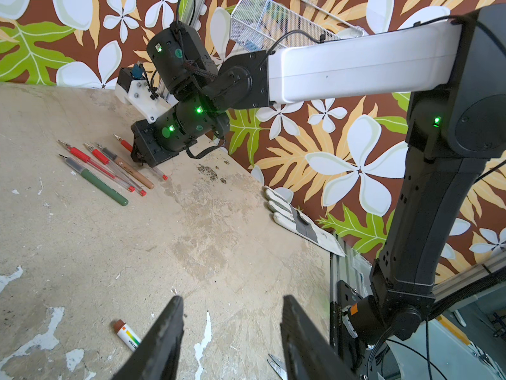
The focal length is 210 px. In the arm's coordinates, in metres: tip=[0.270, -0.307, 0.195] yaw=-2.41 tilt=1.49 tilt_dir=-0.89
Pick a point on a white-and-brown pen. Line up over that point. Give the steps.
White-and-brown pen: at (126, 335)
Spot straight below the gripper: below the image
Error right in the image: about -0.025 m
Error up in the image: about 0.052 m
Image right, in the arm's axes = (cos(yaw), sin(yaw)) = (cos(-2.41), sin(-2.41)) = (-0.744, -0.668)
Image up, in the arm's axes = (-sin(yaw), cos(yaw)) = (0.668, -0.744)
Move = error right * image right + error up * image up = -0.025 * (-0.744, -0.668) + 0.052 * (0.668, -0.744) = (0.053, -0.022) m
Goal = tip + move = (0.270, -0.307) + (0.053, -0.022) = (0.323, -0.329) m
Length of the move = sqrt(0.053^2 + (-0.022)^2) = 0.057 m
Already lined up (within 0.02 m)? 0.057 >= 0.02, so no
